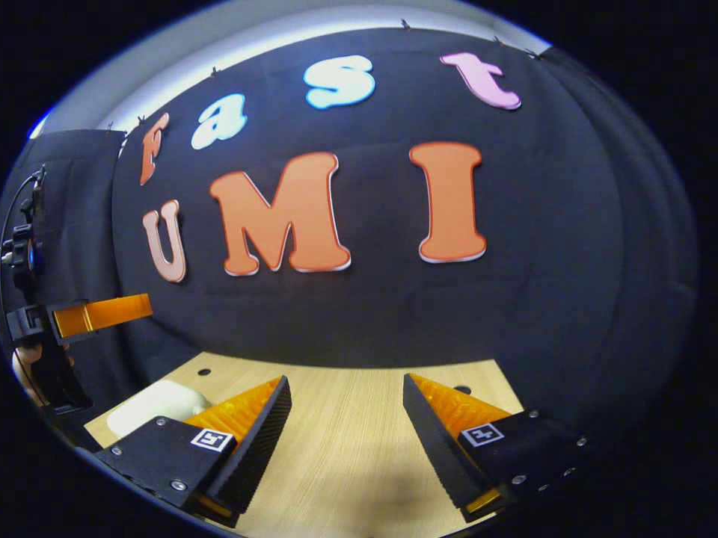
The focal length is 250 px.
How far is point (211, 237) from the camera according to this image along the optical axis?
1.985 feet

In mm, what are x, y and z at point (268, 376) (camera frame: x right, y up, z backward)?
(-284, -395, -666)

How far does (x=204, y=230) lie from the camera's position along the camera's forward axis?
23.64 inches

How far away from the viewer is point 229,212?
566 millimetres

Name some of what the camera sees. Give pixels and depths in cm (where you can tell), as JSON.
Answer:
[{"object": "wooden table", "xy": [345, 456], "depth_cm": 34.5}, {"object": "small cream suitcase", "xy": [155, 400]}]

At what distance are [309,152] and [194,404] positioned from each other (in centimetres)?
72.7

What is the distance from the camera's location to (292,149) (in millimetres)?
503

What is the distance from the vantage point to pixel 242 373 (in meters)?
0.682

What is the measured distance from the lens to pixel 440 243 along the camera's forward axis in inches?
21.19

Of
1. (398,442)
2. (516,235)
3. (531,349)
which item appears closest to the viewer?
(398,442)

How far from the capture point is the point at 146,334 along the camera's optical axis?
2.442ft

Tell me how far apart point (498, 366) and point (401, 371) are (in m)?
0.323

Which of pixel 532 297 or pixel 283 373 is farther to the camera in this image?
pixel 283 373

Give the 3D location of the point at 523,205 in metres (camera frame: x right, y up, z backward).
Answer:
(0.414, 0.182, -0.480)

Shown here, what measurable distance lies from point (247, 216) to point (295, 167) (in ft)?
0.625

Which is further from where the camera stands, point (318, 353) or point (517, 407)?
point (318, 353)

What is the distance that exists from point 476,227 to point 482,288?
17.5 cm

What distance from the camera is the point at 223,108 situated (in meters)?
0.482
